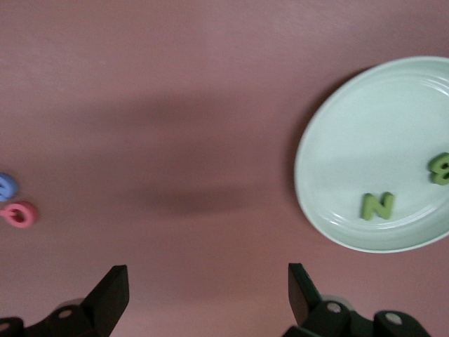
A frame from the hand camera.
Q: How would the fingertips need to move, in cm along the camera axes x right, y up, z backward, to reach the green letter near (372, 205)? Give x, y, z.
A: (16.6, 2.2, -12.3)
